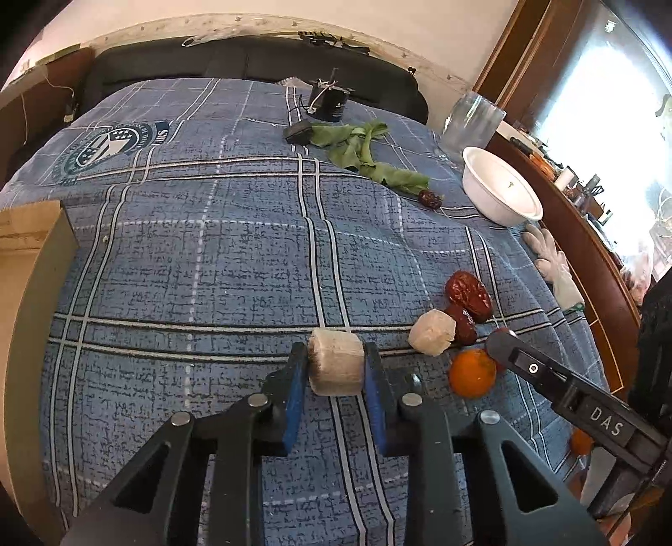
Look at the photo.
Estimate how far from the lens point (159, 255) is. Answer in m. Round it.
The camera is 0.13 meters from point (159, 255).
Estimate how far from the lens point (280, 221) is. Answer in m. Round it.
The camera is 0.17 meters from point (280, 221).
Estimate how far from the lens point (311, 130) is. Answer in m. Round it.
The camera is 0.26 meters from point (311, 130).
